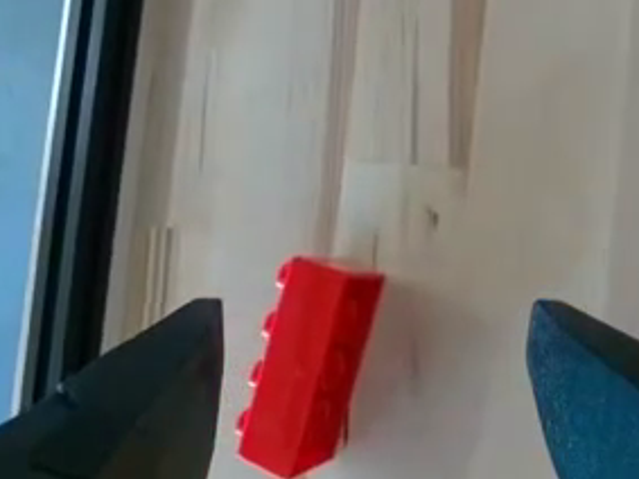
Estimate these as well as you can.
How long is the red block located at <310, 369> in actual size in cm? Just the number.
Answer:
6.6
Give me the range from the camera to the red block located at <310, 369>. [cm] Just the number.
Answer:
21.4
